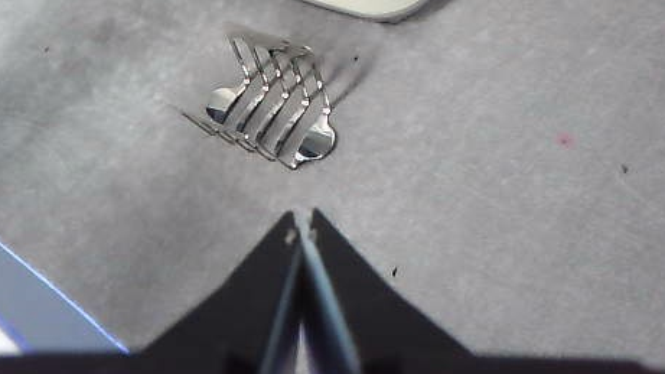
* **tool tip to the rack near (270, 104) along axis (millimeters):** 352
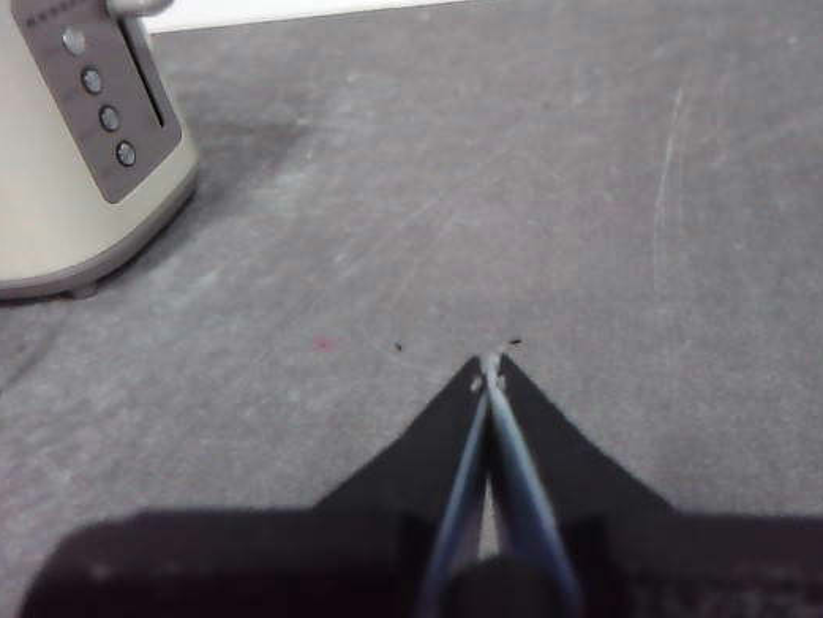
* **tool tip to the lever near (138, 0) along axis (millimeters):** 276
